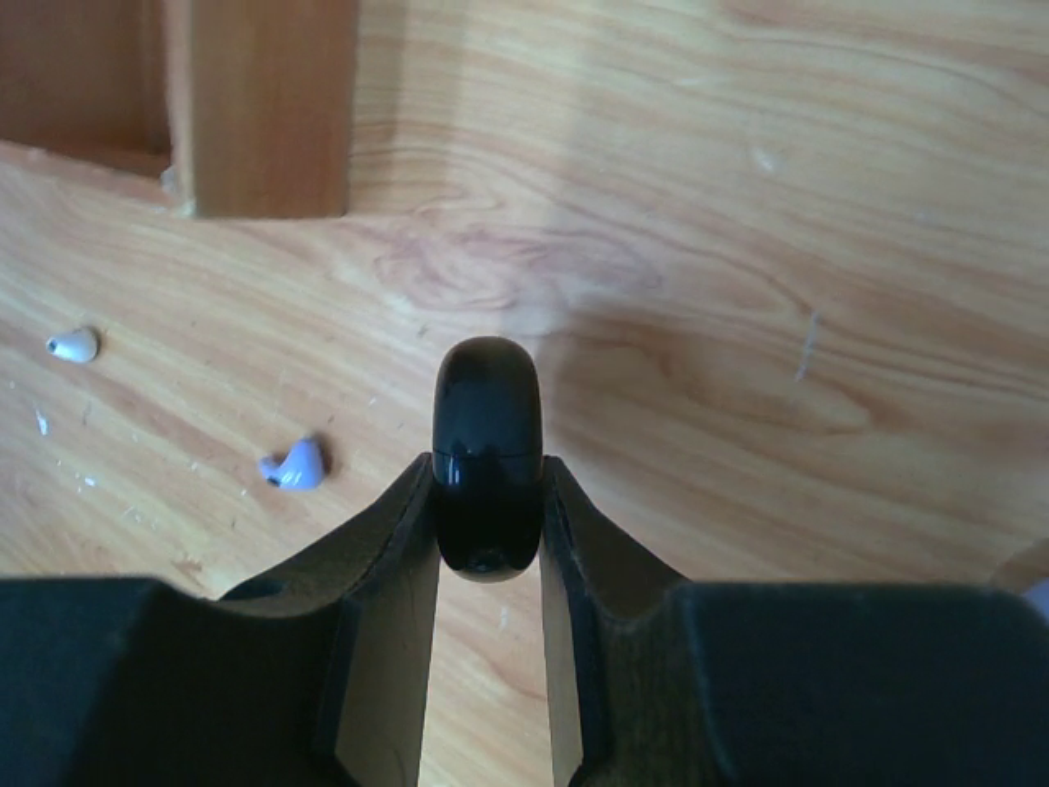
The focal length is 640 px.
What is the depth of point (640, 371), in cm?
14.9
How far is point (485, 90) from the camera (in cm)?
15.2
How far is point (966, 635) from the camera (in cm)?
3.2
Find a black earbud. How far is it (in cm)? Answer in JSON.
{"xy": [485, 402], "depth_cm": 11.3}
